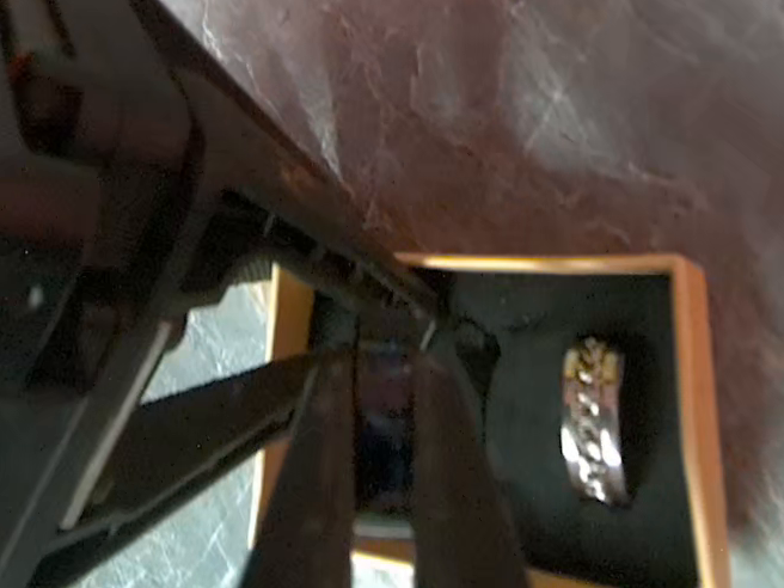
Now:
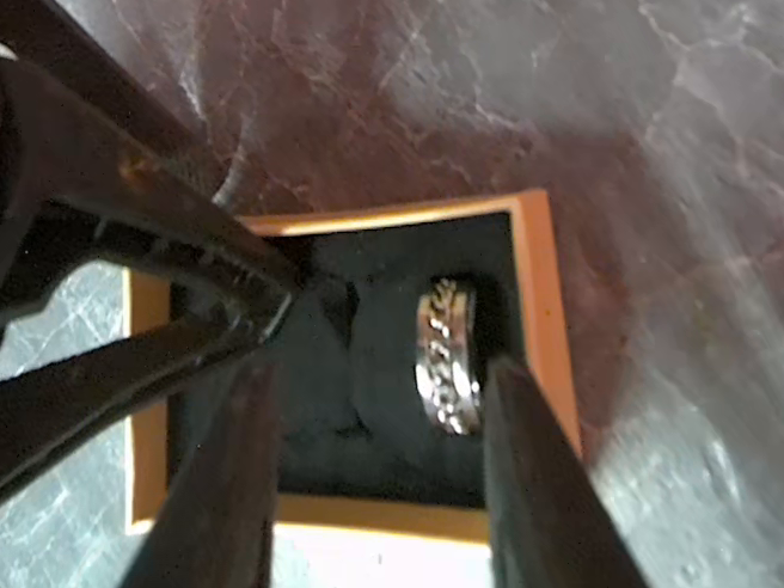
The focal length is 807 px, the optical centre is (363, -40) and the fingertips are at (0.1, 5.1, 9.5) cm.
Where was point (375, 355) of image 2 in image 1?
[515, 408]
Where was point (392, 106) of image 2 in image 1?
[540, 168]
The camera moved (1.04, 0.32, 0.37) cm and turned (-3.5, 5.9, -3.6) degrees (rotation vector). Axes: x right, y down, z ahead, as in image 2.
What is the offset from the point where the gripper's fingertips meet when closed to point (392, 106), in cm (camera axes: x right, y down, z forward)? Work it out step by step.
Match in image 1: (540, 168)
Lens distortion: small
Corrected for the turn = (540, 168) rotated by (3.5, -5.9, 3.6) degrees = (441, 121)
Shift in x = 441 − 392 = 49 px
Pixels from centre = 441 − 363 = 78 px
Depth = (focal length × move right − pixels from centre × move ahead) ÷ shift = (807 × 1.04 − 78 × 0.37) ÷ 49 = (839.28 − 28.86) ÷ 49 = 810.42 ÷ 49 = 16.5 cm
Right of the camera ≈ 0.6 cm
Down from the camera ≈ 2.8 cm
From the fingertips = (right, down, depth) − fingertips = (0.6, 2.8, 16.5) − (0.1, 5.1, 9.5) = (0.5, -2.3, 7.0) cm
If I closed now, would that point be between the fingertips? no
